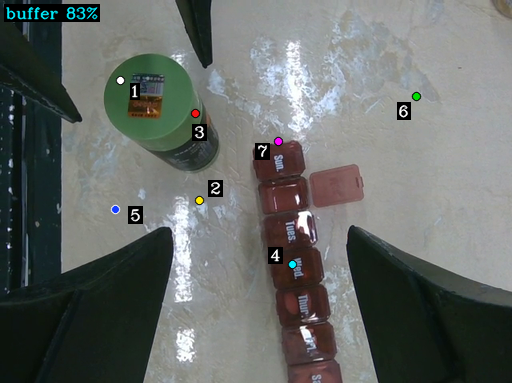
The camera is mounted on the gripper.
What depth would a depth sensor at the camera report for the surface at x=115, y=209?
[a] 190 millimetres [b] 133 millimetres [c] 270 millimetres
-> c
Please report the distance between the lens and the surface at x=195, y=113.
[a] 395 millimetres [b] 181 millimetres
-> b
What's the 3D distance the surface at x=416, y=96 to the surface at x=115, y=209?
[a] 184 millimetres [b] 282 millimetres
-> b
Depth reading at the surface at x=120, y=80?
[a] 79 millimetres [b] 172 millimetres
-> b
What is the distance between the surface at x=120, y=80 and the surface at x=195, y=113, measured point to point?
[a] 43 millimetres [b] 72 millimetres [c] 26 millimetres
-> a
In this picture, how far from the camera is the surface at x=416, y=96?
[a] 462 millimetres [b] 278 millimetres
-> b
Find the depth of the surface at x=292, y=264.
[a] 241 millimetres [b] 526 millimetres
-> a
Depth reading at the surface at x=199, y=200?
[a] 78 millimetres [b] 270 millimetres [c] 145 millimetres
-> b
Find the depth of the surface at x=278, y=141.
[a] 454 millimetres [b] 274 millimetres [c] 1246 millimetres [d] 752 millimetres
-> b
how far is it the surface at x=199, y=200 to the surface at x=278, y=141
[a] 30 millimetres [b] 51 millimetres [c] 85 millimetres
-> c
